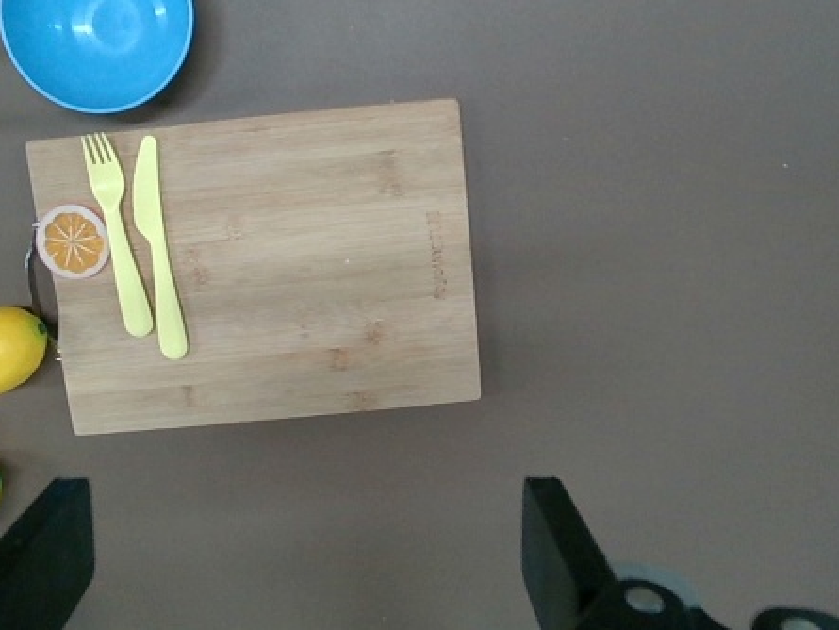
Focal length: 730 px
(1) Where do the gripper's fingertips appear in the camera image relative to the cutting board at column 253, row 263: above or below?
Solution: below
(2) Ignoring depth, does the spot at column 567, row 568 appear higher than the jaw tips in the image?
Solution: no
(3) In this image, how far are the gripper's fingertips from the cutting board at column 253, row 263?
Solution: 16.1 inches
